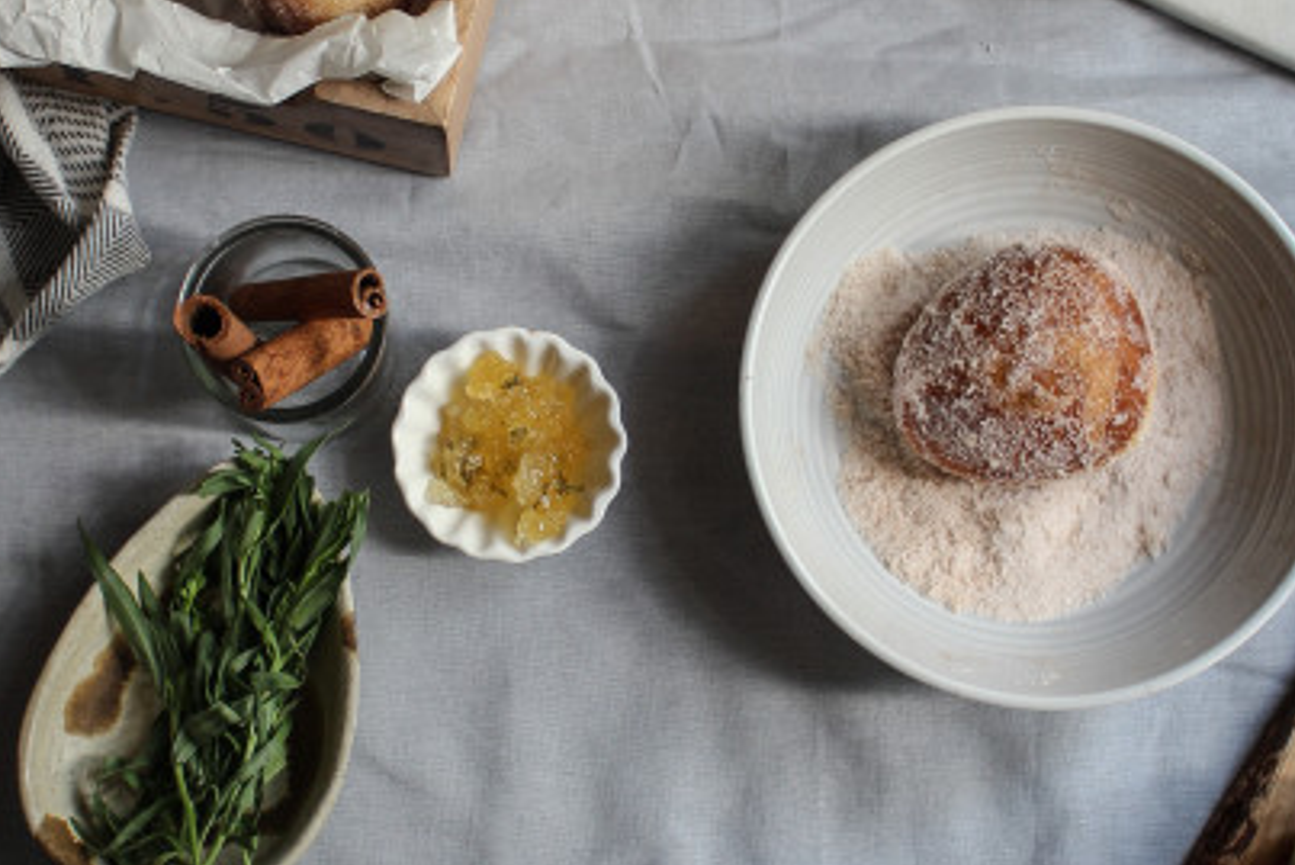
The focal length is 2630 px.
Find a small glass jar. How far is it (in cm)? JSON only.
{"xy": [287, 262], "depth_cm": 84.9}
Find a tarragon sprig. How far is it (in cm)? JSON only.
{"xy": [216, 673], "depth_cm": 80.3}
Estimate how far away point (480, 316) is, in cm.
86.0
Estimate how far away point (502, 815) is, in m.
0.847
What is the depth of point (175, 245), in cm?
86.0
